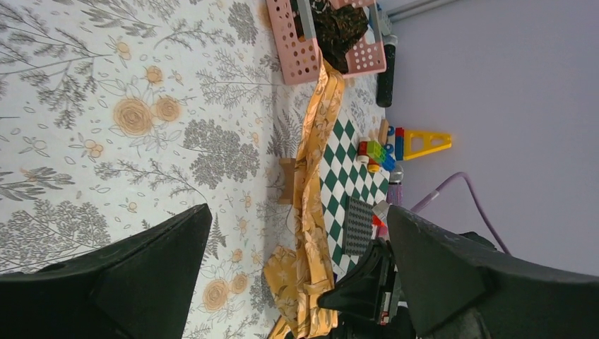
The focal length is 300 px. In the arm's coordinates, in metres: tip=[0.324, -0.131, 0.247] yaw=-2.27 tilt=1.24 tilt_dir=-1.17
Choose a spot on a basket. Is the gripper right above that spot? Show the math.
Basket: at (298, 52)
Where the gripper would land: (101, 210)
Error right in the image ≈ 0.242 m
Error up in the image ≈ 0.252 m
Image right, in the arm's axes = (cos(yaw), sin(yaw)) = (cos(-2.27), sin(-2.27)) = (-0.644, -0.765)
Image up, in the arm's axes = (-sin(yaw), cos(yaw)) = (0.765, -0.644)
Move = error right × image right + error up × image up = 0.242 × (-0.644, -0.765) + 0.252 × (0.765, -0.644) = (0.037, -0.347) m
Target = tip + move = (0.324, -0.131) + (0.037, -0.347) = (0.361, -0.478) m
Distance to move = √(0.037² + (-0.347)²) = 0.349 m
Lined up (within 0.02 m)? 0.349 ≥ 0.02, so no
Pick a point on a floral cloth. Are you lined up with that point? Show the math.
Floral cloth: at (152, 112)
Where the gripper would land: (101, 210)
Error right in the image ≈ 0.041 m
Error up in the image ≈ 0.108 m
Image right, in the arm's axes = (cos(yaw), sin(yaw)) = (cos(-2.27), sin(-2.27)) = (-0.644, -0.765)
Image up, in the arm's axes = (-sin(yaw), cos(yaw)) = (0.765, -0.644)
Move = error right × image right + error up × image up = 0.041 × (-0.644, -0.765) + 0.108 × (0.765, -0.644) = (0.056, -0.101) m
Target = tip + move = (0.324, -0.131) + (0.056, -0.101) = (0.380, -0.232) m
Distance to move = √(0.056² + (-0.101)²) = 0.115 m
Lined up (within 0.02 m)? 0.115 ≥ 0.02, so no
